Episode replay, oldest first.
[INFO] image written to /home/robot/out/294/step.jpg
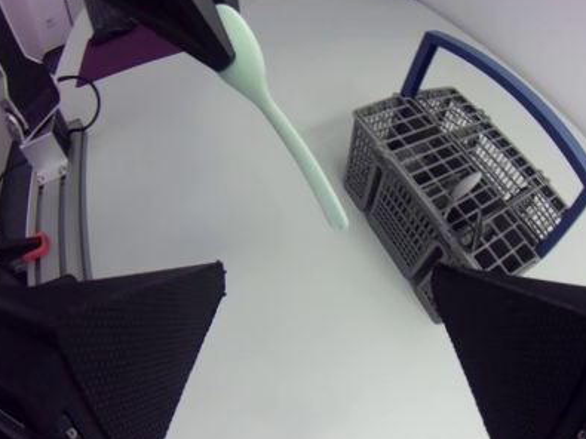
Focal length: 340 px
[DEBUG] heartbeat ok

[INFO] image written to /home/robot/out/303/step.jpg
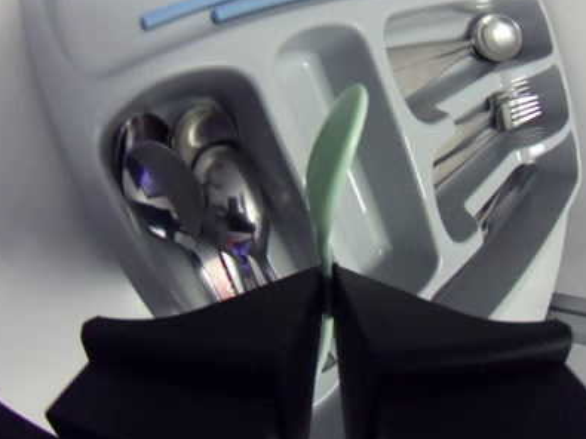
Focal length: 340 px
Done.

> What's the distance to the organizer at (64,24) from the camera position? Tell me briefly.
The camera is 98 millimeters from the organizer at (64,24).
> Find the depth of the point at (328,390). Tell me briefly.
Around 181 millimeters.
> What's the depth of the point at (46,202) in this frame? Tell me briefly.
It's 110 millimeters away.
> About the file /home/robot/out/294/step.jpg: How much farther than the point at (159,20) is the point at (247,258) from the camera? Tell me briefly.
That's about 268 millimeters.
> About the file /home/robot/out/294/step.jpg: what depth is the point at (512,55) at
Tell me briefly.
597 millimeters, roughly.
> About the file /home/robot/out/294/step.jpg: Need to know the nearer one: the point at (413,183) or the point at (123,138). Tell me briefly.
It looks like the point at (413,183) is nearer.
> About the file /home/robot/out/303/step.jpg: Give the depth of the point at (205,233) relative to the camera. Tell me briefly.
Somewhere near 131 millimeters.
